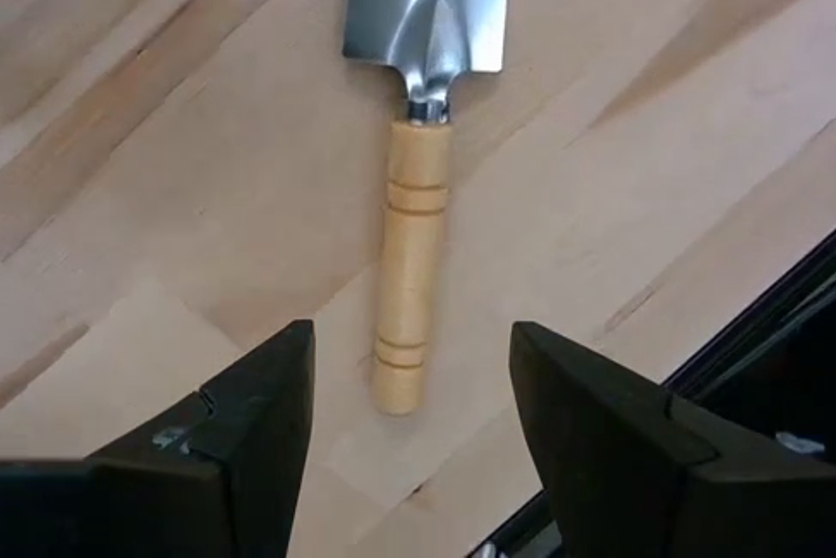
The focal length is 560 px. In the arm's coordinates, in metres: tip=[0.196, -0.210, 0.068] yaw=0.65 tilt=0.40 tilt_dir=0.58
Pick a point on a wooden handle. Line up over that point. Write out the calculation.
Wooden handle: at (412, 232)
Spot straight below the gripper: (309, 243)
Gap right in the image ~ 0.028 m
Gap up in the image ~ 0.004 m
Image right, in the arm's axes = (cos(yaw), sin(yaw)) = (cos(0.65), sin(0.65)) = (0.796, 0.605)
Image up, in the arm's axes = (-sin(yaw), cos(yaw)) = (-0.605, 0.796)
Move = gap right * image right + gap up * image up = 0.028 * (0.796, 0.605) + 0.004 * (-0.605, 0.796) = (0.020, 0.020) m
Goal = tip + move = (0.196, -0.210) + (0.020, 0.020) = (0.216, -0.190) m
Distance to move = sqrt(0.020**2 + 0.020**2) = 0.028 m
Lined up to begin with (within 0.02 m)? 0.028 >= 0.02, so no
